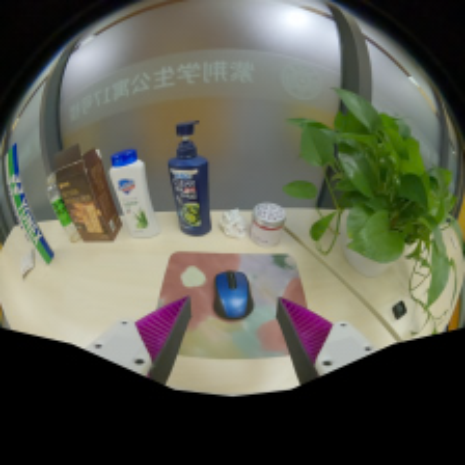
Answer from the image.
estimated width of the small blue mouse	5 centimeters
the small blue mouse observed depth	26 centimeters
